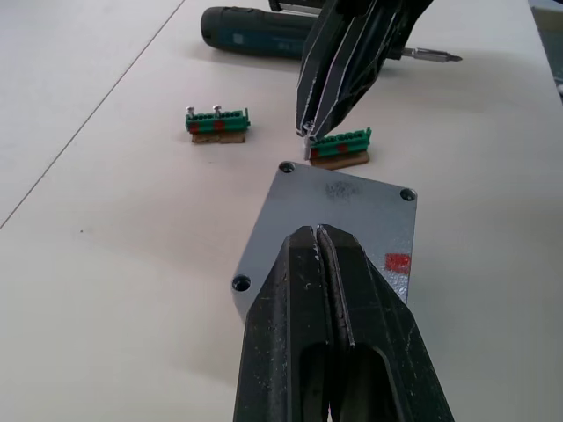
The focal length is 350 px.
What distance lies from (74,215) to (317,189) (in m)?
0.18

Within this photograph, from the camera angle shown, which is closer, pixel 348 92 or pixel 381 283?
pixel 381 283

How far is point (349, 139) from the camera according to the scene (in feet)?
0.82

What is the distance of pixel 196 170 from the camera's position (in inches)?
10.11

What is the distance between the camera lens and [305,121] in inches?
5.88

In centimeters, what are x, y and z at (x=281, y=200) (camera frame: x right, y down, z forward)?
(0.0, -0.5, 16.4)

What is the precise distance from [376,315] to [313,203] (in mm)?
103

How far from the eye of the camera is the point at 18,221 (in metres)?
0.24

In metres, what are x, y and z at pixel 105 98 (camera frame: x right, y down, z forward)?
(-0.164, -0.103, 0.317)

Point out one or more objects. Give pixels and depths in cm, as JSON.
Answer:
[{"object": "grey lid", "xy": [339, 211], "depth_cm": 16.0}, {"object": "black electric screwdriver", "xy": [256, 32], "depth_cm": 31.4}]

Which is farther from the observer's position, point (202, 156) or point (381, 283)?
point (202, 156)

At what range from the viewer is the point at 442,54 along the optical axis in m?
0.32

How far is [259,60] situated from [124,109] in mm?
133

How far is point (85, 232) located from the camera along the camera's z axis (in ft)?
0.76

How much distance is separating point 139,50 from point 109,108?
9.2 cm

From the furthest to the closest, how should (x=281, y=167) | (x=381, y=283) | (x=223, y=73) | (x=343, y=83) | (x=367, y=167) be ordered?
(x=223, y=73) > (x=367, y=167) > (x=281, y=167) > (x=343, y=83) > (x=381, y=283)

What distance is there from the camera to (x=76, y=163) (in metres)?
0.27

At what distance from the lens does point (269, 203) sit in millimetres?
162
